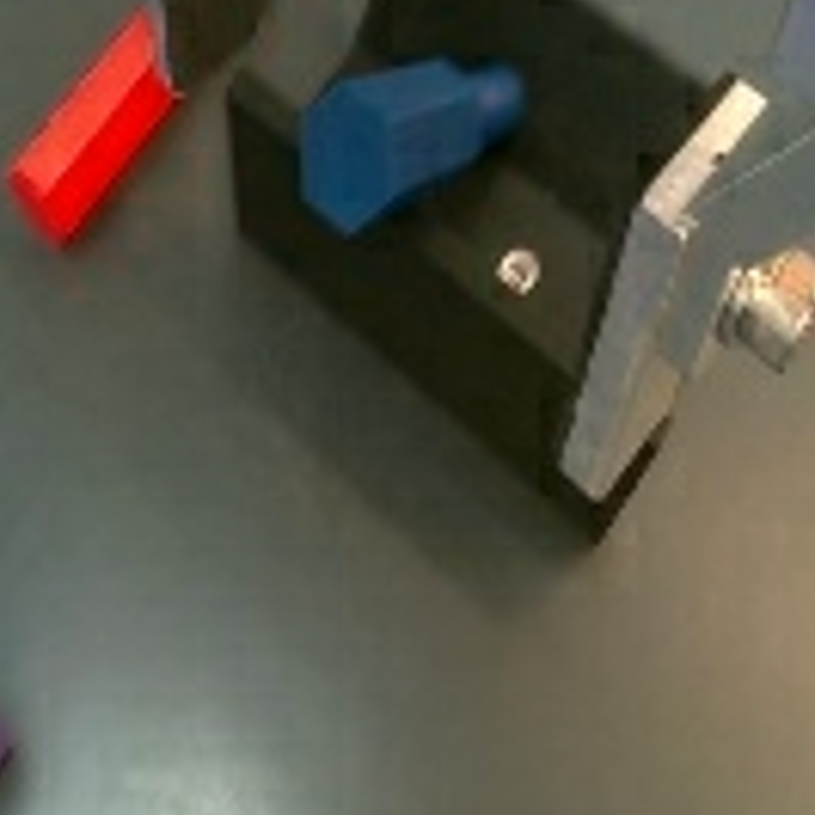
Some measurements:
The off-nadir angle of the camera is 26 degrees.
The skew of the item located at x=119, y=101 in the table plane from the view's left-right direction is 55 degrees.
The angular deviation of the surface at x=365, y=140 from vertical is 38 degrees.
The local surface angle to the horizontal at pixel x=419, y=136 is 69 degrees.
